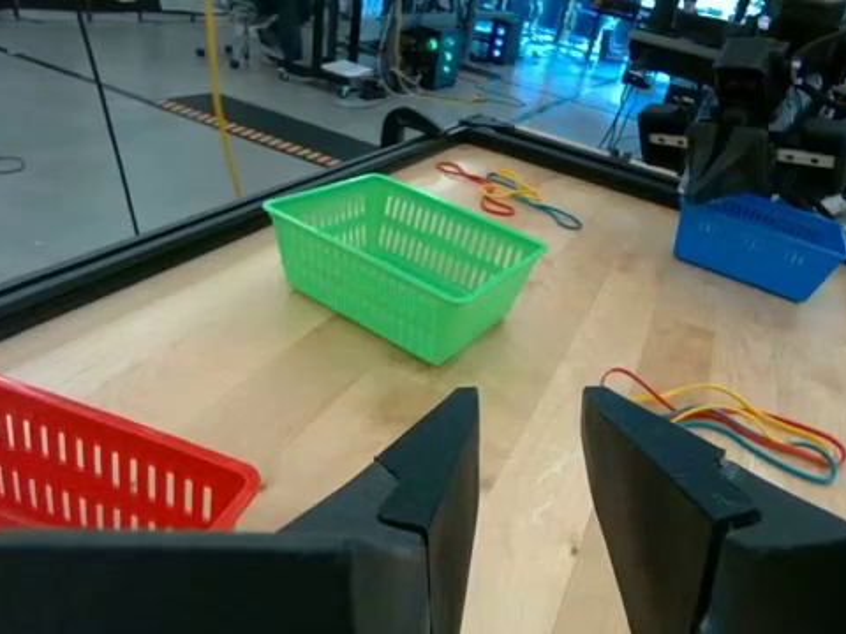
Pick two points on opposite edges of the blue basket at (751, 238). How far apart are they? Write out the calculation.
Physical size: about 13.7 cm
Opposite edges: (680, 215), (834, 268)
Apparent size = sqrt((834 - 680)^2 + (268 - 215)^2) = 163 px
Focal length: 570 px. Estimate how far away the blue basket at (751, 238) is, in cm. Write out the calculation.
Distance from the camera = focal length * physical size / apparent size = 570 * 13.7 / 163 = 47.9 cm
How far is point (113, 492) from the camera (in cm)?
20.0
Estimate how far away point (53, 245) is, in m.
2.02
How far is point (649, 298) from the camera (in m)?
0.48
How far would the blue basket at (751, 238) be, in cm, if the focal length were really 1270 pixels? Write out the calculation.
Distance from the camera = focal length * physical size / apparent size = 1270 * 13.7 / 163 = 106.7 cm
